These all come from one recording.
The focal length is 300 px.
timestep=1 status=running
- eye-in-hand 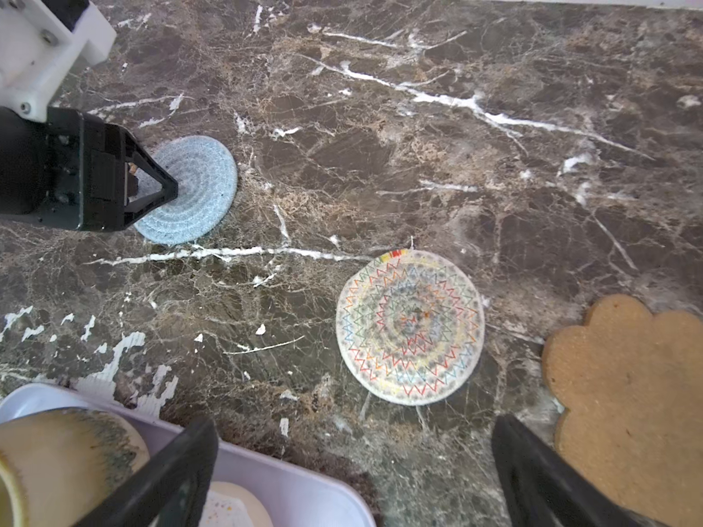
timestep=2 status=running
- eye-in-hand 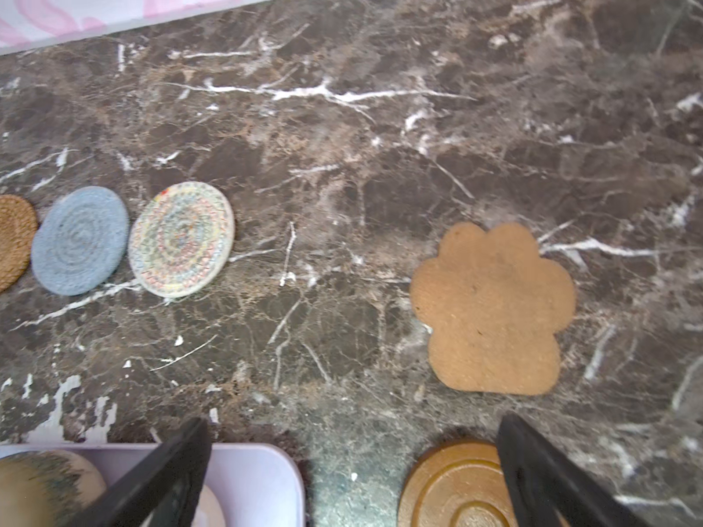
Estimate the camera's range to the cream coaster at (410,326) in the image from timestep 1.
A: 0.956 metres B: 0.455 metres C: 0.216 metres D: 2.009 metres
C
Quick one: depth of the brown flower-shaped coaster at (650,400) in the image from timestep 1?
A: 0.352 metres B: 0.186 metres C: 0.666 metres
B
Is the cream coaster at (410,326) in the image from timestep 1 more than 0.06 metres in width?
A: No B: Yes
B
